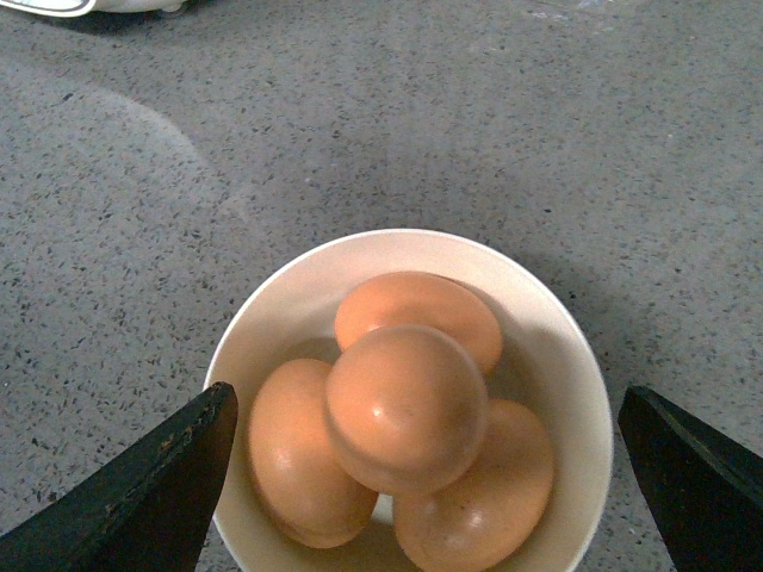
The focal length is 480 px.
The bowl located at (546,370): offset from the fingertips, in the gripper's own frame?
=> right 4.5 cm / down 2.8 cm / forward 4.3 cm
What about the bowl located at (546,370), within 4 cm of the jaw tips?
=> no
